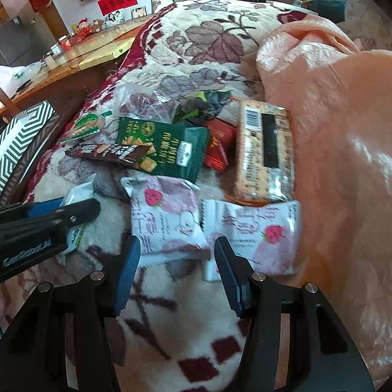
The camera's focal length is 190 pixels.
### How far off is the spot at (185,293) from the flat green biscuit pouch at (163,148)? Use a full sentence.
The real-world distance between the flat green biscuit pouch at (163,148) and the spot at (185,293) is approximately 4.8 in.

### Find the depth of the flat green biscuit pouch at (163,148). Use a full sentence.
The flat green biscuit pouch at (163,148) lies at roughly 6.2 in from the camera.

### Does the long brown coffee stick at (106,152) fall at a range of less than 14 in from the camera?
yes

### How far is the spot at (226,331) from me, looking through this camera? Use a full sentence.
The spot at (226,331) is at a depth of 4.6 in.

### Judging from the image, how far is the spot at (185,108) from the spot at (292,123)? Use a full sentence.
The distance of the spot at (185,108) from the spot at (292,123) is about 4.3 in.

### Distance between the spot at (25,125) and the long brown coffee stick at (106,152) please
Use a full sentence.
Measured point to point, the spot at (25,125) and the long brown coffee stick at (106,152) are 10.2 in apart.

